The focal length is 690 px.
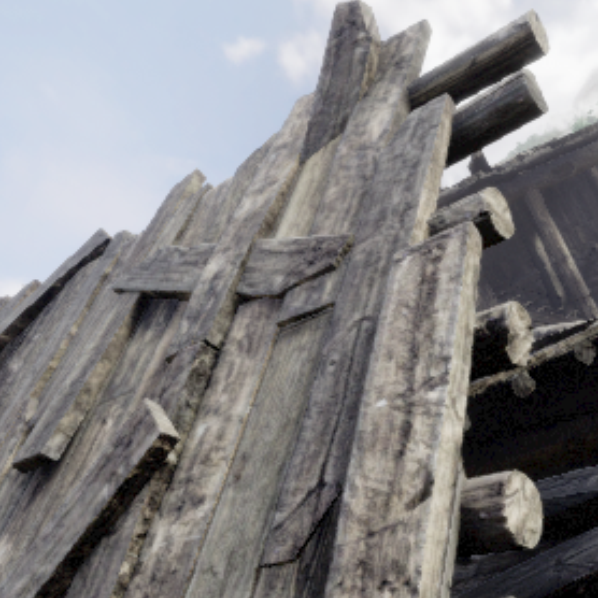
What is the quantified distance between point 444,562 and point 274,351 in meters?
1.67

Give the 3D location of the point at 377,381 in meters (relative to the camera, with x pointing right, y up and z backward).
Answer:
(0.28, -0.29, -2.42)

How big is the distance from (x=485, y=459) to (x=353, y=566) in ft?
18.0

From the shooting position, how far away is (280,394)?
3.03 m

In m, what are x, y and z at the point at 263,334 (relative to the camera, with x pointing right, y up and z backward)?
(-0.15, -0.18, -3.47)

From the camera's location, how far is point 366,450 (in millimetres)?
2242

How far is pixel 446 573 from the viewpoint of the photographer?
5.87 feet

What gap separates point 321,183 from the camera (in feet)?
13.9

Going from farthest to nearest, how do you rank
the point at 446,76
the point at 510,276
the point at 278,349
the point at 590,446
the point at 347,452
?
1. the point at 510,276
2. the point at 590,446
3. the point at 446,76
4. the point at 278,349
5. the point at 347,452

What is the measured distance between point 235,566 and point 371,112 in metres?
2.85

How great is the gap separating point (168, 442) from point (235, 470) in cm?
41

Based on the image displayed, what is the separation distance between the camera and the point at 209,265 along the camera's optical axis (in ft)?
14.0

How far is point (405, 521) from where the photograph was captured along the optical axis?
1920mm

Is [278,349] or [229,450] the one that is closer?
[229,450]

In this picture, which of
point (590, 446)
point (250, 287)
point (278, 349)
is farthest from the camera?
point (590, 446)

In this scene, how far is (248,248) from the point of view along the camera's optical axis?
161 inches

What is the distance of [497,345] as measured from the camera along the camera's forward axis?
7.75 feet

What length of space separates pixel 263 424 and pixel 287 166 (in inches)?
86.1

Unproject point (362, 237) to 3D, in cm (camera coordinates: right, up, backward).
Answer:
(32, 28, -336)

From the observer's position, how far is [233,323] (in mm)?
3746

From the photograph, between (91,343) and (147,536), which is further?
(91,343)

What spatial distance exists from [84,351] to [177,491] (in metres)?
2.14

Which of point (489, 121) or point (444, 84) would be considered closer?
point (489, 121)
